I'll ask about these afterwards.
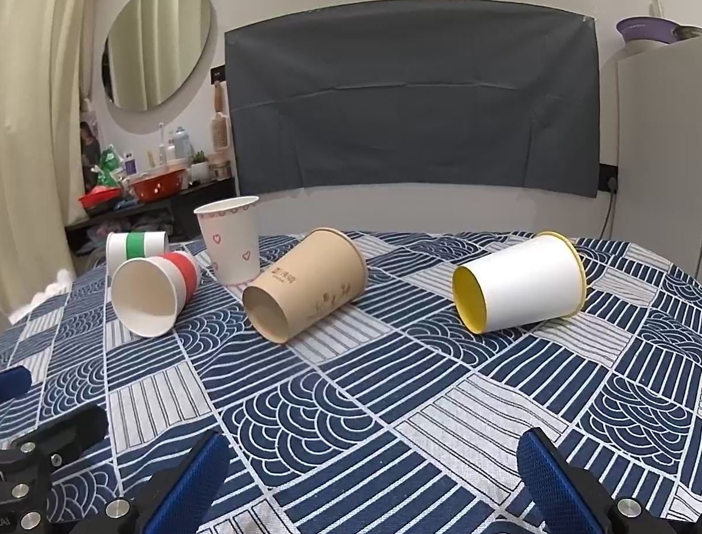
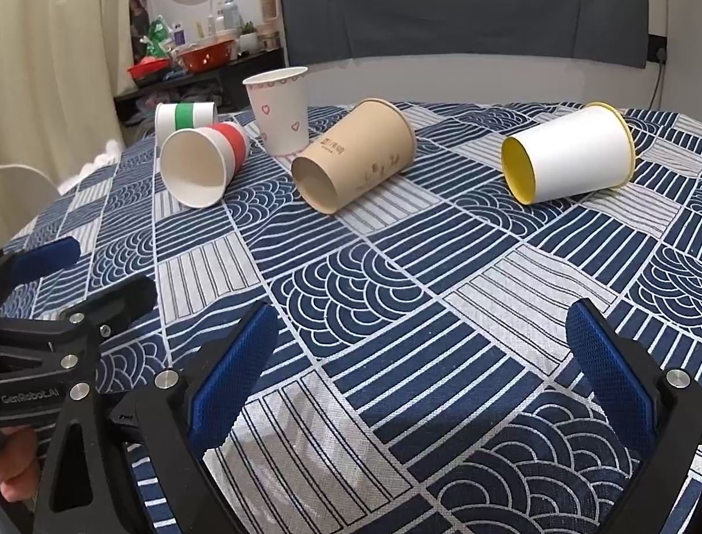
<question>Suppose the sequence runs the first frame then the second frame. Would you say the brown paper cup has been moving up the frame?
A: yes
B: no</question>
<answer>A: yes</answer>
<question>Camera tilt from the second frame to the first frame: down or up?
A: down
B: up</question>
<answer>B: up</answer>
